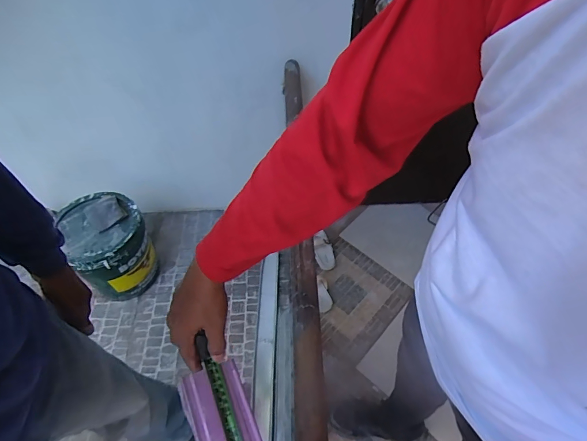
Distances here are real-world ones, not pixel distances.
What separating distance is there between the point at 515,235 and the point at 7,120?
1.435 m

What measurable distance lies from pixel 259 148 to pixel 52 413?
1494 mm

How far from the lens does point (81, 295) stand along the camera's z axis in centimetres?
60.5

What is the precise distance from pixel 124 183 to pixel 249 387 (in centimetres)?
101.2

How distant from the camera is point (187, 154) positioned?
1639 mm

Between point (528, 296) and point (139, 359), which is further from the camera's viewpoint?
point (139, 359)

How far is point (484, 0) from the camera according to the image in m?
0.210

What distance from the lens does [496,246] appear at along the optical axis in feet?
0.851

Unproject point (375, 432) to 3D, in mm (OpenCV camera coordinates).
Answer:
(261, 679, 1151)

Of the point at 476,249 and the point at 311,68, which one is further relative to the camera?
the point at 311,68

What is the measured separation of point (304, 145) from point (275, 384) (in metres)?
1.130

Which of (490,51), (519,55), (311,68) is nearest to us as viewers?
(519,55)

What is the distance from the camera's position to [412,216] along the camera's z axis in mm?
1632

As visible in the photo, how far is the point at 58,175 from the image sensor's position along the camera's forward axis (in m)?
1.417

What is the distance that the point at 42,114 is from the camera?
1174 millimetres

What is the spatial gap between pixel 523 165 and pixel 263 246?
272 millimetres

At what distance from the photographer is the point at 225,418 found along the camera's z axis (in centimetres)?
46.1

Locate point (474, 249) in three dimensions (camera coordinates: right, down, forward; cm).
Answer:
(14.8, 2.3, 29.3)

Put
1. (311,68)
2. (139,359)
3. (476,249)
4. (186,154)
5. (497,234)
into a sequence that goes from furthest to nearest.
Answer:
1. (186,154)
2. (311,68)
3. (139,359)
4. (476,249)
5. (497,234)

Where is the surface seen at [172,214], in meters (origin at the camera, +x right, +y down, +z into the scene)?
(-0.591, -0.030, 1.757)

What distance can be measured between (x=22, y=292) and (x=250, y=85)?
119.6 cm

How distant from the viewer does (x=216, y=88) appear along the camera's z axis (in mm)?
1396

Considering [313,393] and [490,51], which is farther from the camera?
[313,393]
